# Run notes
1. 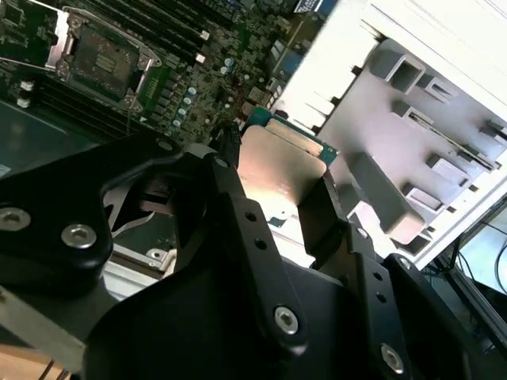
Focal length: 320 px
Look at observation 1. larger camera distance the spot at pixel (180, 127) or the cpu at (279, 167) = spot at pixel (180, 127)
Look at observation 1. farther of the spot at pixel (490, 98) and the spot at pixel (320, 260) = spot at pixel (490, 98)
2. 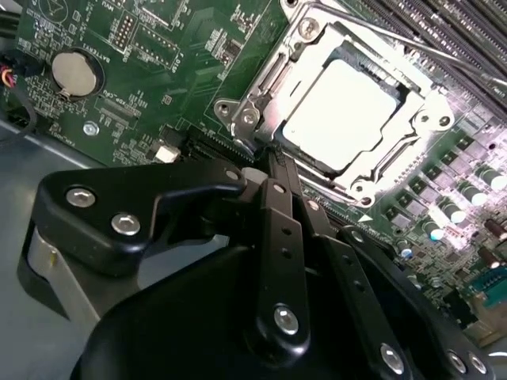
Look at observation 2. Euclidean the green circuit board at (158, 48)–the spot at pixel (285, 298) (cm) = 12.5
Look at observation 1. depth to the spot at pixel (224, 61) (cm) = 32.5
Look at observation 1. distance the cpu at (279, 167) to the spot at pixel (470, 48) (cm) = 32.5
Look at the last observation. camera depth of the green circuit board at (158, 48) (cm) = 14.3
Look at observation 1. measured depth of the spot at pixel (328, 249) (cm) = 12.8
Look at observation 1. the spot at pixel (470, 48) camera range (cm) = 33.8
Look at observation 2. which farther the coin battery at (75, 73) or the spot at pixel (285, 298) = coin battery at (75, 73)
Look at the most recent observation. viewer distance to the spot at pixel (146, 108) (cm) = 15.7
